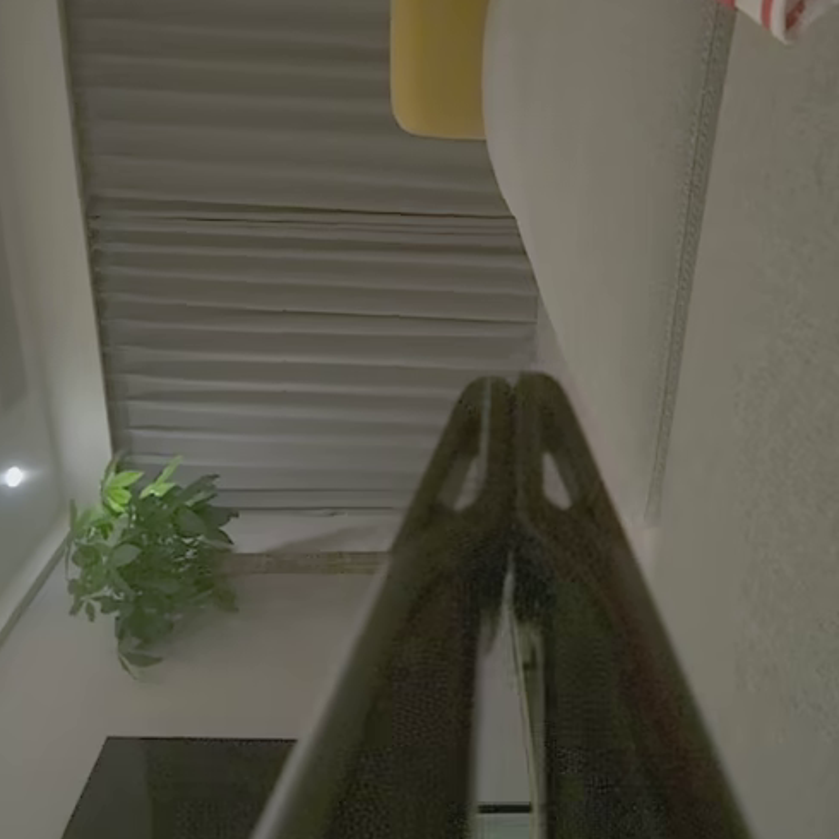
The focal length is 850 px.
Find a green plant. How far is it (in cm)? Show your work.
Location: (141, 559)
Opposite edges: (148, 667), (151, 473)
Size in the image = sqrt((151 - 148)**2 + (667 - 473)**2) = 194 px
Physical size ~ 76.5 cm
Distance from the camera = focal length * physical size / size in the image = 850 * 76.5 / 194 = 335.2 cm
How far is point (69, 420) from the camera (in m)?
4.001
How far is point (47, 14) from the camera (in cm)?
330.6
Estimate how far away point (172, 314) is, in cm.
385.6
